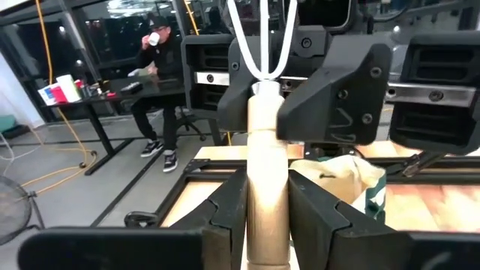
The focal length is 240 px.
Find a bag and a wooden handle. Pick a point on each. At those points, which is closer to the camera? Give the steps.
Bag: pixel (346, 175), depth ≈ 39.0 cm
Wooden handle: pixel (267, 160), depth ≈ 9.4 cm
Compare the depths: 9.4 < 39.0
Answer: wooden handle
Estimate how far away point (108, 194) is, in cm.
217.6
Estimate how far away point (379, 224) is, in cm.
6.2
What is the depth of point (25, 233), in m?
1.885
